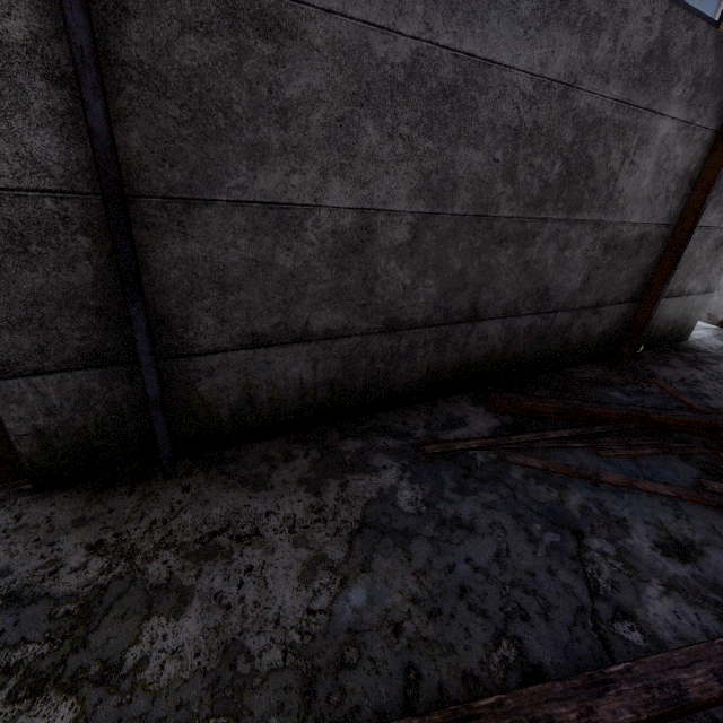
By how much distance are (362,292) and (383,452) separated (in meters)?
1.82

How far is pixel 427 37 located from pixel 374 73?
22.7 inches

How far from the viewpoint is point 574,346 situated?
20.8ft

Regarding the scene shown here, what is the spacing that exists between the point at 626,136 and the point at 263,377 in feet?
17.8

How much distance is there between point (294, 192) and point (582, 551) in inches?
159

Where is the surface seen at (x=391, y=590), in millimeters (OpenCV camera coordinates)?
(229, 1753, 2770)

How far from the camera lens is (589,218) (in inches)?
197

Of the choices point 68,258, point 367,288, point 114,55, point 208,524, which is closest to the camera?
point 114,55

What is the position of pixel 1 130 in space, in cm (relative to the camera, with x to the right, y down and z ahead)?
(-219, -140, 220)

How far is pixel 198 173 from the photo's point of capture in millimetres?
2740

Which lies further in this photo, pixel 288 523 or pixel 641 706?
pixel 288 523

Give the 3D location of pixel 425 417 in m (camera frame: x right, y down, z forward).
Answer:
(0.85, 0.75, 4.84)

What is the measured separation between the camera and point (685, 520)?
3.65 meters

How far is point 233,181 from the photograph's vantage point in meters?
2.87

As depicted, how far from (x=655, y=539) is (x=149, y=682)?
4.23 meters

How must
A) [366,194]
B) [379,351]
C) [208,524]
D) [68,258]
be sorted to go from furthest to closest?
[379,351] → [366,194] → [208,524] → [68,258]

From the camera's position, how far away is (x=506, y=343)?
542cm

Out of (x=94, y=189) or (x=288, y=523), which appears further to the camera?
(x=288, y=523)

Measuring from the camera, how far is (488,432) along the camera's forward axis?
4668 mm

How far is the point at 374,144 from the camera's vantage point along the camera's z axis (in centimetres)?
324

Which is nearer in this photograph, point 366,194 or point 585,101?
point 366,194

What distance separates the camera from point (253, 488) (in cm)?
352

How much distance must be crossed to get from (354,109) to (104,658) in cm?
432
